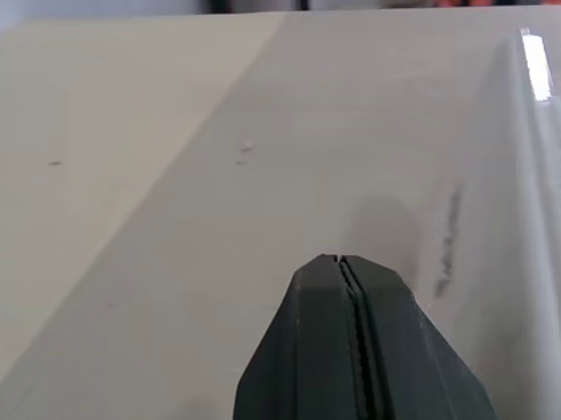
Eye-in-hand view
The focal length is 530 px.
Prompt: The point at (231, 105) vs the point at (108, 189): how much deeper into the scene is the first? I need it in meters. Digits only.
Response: 0.091

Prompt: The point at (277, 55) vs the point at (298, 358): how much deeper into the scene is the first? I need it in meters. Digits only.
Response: 0.430

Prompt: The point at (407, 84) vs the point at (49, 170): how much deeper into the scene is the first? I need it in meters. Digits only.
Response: 0.062

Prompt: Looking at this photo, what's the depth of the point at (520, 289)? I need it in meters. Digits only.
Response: 0.092

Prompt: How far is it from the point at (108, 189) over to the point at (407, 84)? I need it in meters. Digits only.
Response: 0.230

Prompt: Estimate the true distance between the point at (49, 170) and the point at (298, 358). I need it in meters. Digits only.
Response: 0.310

